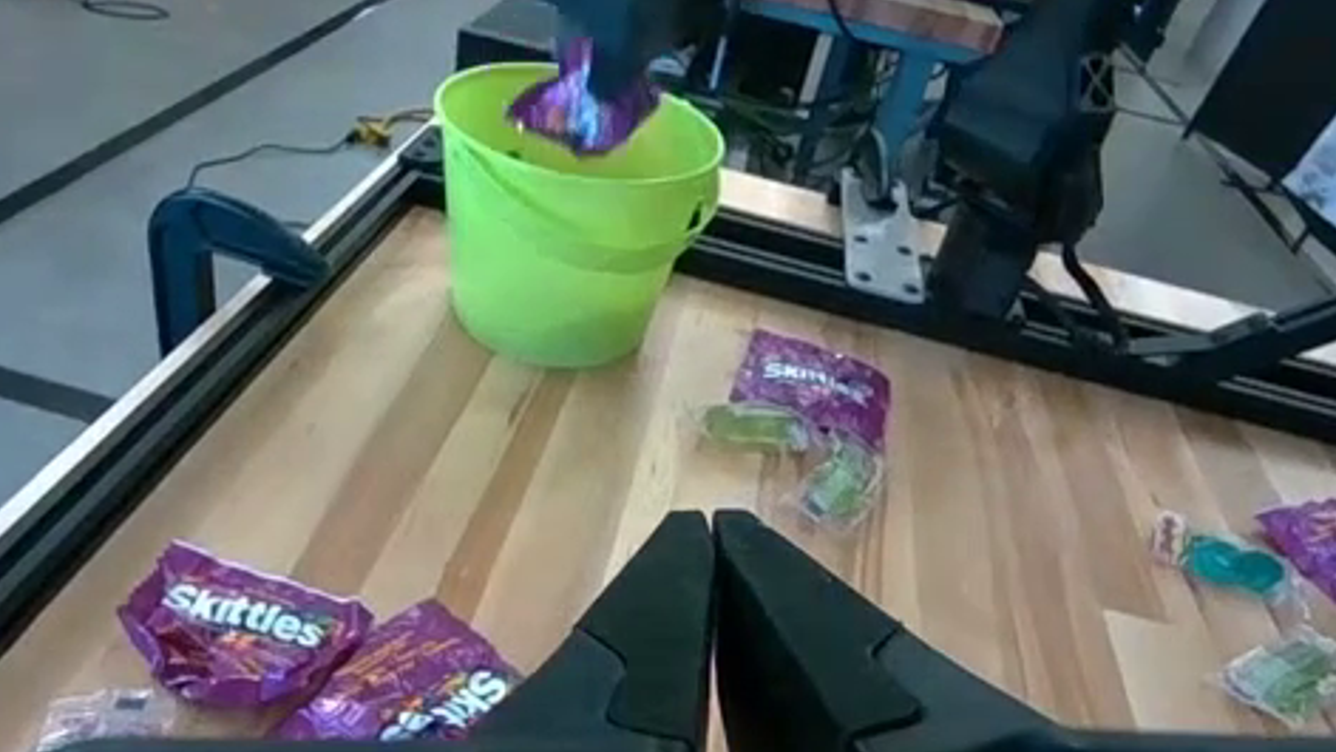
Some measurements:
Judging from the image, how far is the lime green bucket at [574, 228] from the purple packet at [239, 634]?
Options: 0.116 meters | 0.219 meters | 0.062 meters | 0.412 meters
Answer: 0.219 meters
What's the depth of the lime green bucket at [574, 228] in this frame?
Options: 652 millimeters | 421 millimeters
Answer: 421 millimeters
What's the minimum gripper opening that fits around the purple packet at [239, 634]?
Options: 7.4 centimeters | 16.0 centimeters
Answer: 7.4 centimeters
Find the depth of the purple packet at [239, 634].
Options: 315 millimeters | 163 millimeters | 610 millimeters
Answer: 315 millimeters
